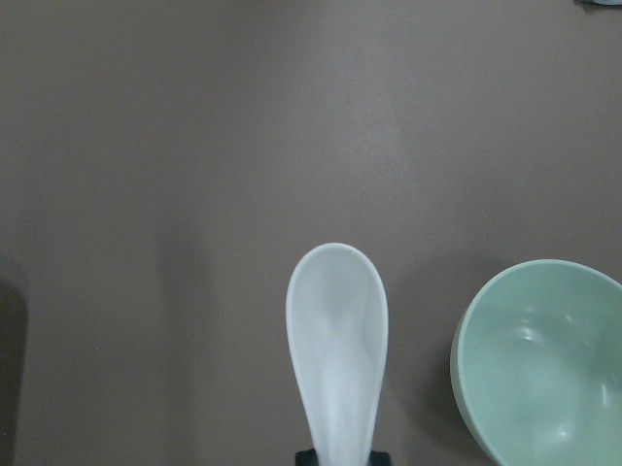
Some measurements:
What distance is the point at x=343, y=424 from the camera at? Reply in plain English. -> Somewhere near 6.2 inches.
Give the 3D distance separating the point at x=343, y=424 and the point at x=401, y=124. Reply in plain English. -> Somewhere around 10.6 inches.
If you stretched a string from the point at x=117, y=45 straight to the point at x=152, y=431, how long would it be? Reply in plain English. -> Roughly 11.8 inches in a straight line.
From where this photo was taken, how far away is the point at x=401, y=124? Reply in plain English. -> Roughly 14.5 inches.
